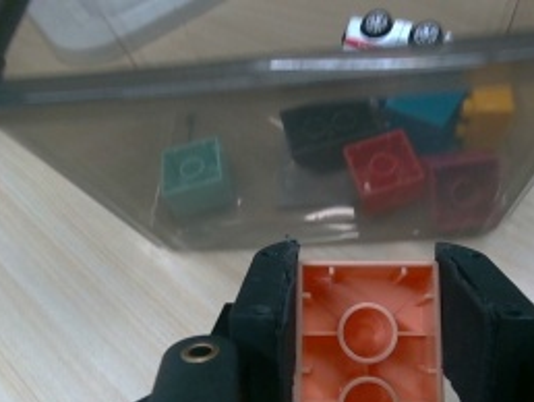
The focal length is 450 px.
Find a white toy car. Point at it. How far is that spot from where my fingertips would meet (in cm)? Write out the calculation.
Where the fingertips would meet: pixel (364, 274), depth ≈ 11.2 cm
White toy car: pixel (375, 32), depth ≈ 23.7 cm
Forward = object depth - fingertip depth = 23.7 - 11.2 = 12.5 cm
Right of the fingertips ≈ 1.6 cm
Down from the fingertips ≈ -12.1 cm
Straight-line distance = √(forward² + right² + down²) = √(12.5² + 1.6² + (-12.1)²) = 17.5 cm
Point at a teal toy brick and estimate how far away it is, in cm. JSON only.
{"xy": [195, 191], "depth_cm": 18.3}
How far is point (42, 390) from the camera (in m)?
0.216
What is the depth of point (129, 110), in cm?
12.1
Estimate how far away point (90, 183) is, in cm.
17.7
